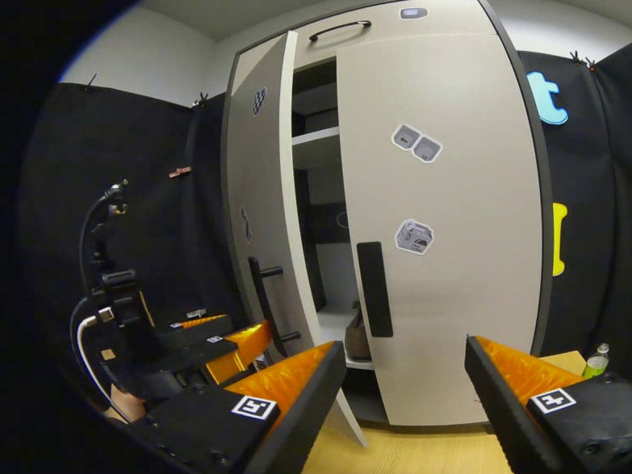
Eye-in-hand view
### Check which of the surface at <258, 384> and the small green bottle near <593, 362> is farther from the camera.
the small green bottle near <593, 362>

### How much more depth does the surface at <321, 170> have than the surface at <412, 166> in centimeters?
43.3 centimeters

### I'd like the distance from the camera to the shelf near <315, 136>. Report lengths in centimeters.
39.7 centimeters

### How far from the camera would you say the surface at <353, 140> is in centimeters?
29.9 centimeters

